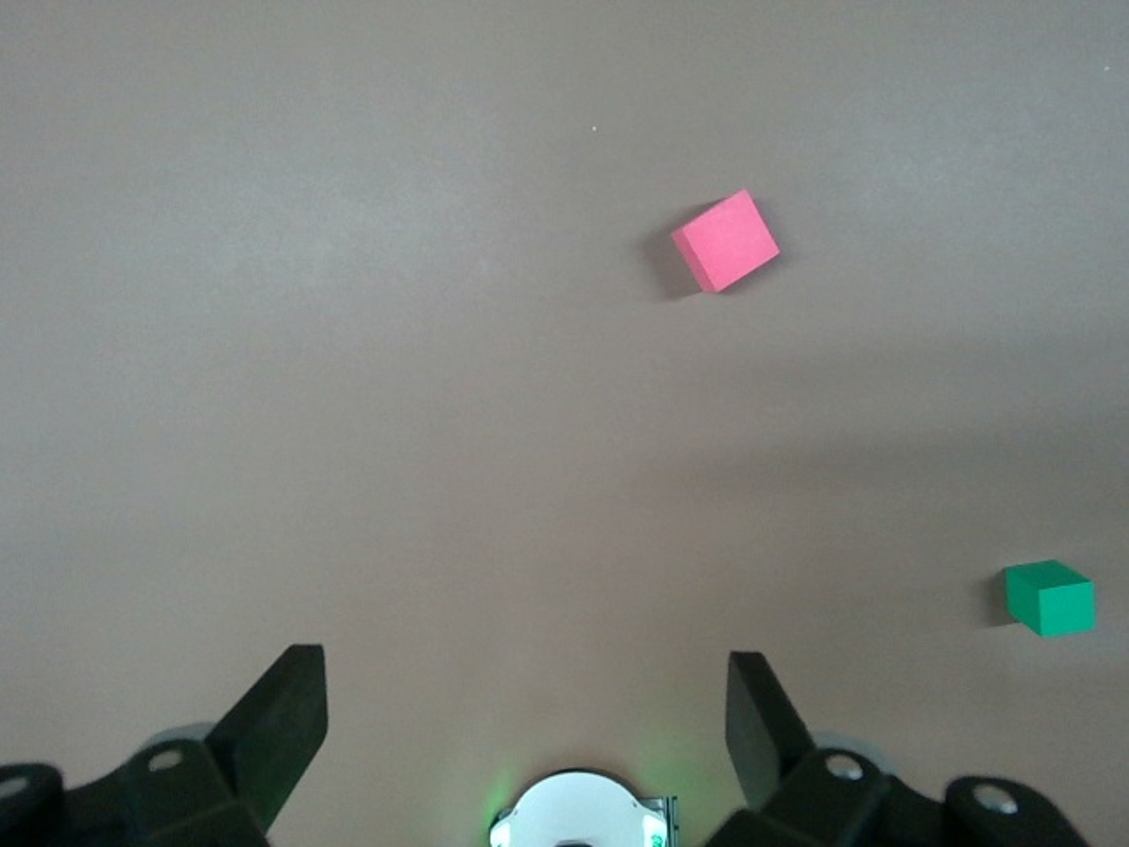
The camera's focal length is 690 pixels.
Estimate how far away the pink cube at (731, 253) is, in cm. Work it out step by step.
Actual size: about 6.2 cm
Edge pixels: (706, 210), (746, 277)
Size in the image = sqrt((746 - 706)^2 + (277 - 210)^2) = 78 px
Depth = focal length * actual size / size in the image = 690 * 6.2 / 78 = 54.8 cm
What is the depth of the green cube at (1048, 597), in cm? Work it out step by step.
Actual size: about 7.2 cm
Edge pixels: (1046, 560), (1052, 635)
Size in the image = sqrt((1052 - 1046)^2 + (635 - 560)^2) = 75 px
Depth = focal length * actual size / size in the image = 690 * 7.2 / 75 = 66.2 cm
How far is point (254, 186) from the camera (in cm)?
59.6
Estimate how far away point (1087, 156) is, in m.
0.59
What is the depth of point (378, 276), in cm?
61.2
